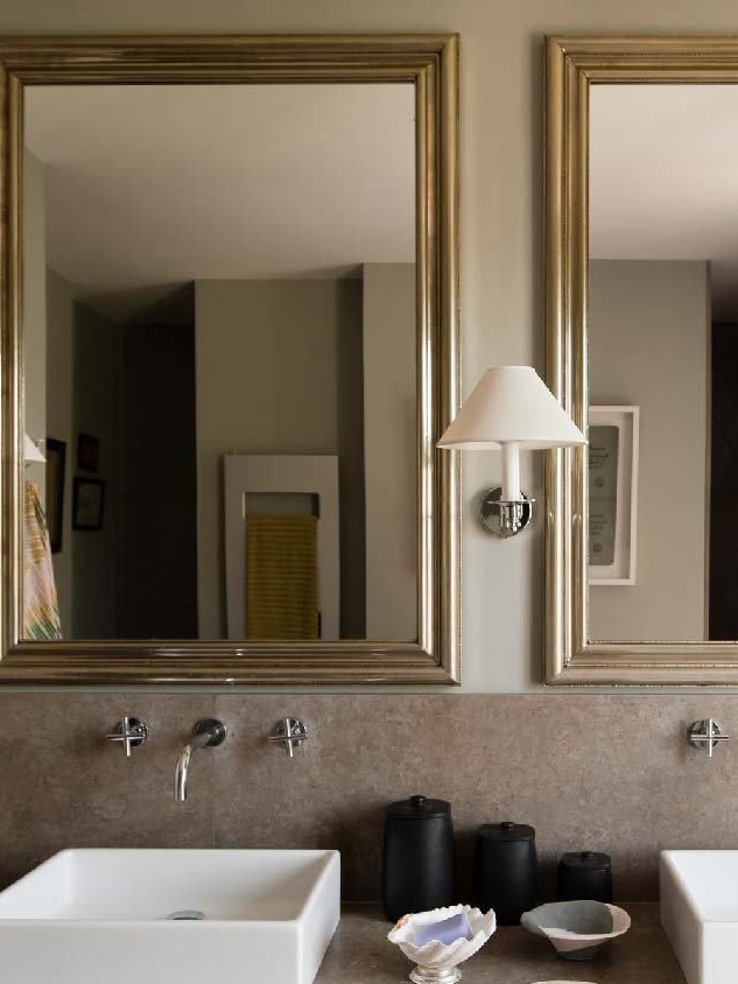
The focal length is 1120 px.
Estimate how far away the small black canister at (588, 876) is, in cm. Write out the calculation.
Endpoints: (556, 876), (612, 876)
Physical size: about 9.2 cm
Apparent size = 612 - 556 = 56 px
Distance = focal length * physical size / apparent size = 1120 * 9.2 / 56 = 184.0 cm
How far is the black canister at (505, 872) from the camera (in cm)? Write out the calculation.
Endpoints: (506, 821), (503, 924)
Physical size: about 16.6 cm
Apparent size = sqrt((506 - 503)^2 + (924 - 821)^2) = 103 px
Distance = focal length * physical size / apparent size = 1120 * 16.6 / 103 = 180.5 cm
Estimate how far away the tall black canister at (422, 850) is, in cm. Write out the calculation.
Endpoints: (418, 795), (417, 912)
Physical size: about 19.0 cm
Apparent size = sqrt((418 - 417)^2 + (912 - 795)^2) = 117 px
Distance = focal length * physical size / apparent size = 1120 * 19.0 / 117 = 181.9 cm
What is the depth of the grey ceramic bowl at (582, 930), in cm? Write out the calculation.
Endpoints: (520, 923), (631, 923)
Physical size: about 17.0 cm
Apparent size = 631 - 520 = 111 px
Distance = focal length * physical size / apparent size = 1120 * 17.0 / 111 = 171.5 cm
